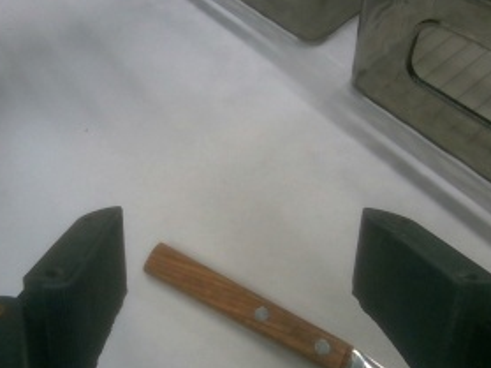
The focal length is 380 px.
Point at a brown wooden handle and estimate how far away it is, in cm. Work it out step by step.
Pixel: (210, 287)
Endpoints: (150, 255), (348, 362)
Size in pixels = √((348 − 150)² + (362 − 255)²) = 225 px
Actual size ≈ 9.7 cm
Depth = focal length × actual size / size in pixels = 380 × 9.7 / 225 = 16.4 cm
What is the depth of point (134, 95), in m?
0.249
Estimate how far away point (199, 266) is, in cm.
17.7
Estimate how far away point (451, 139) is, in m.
0.178
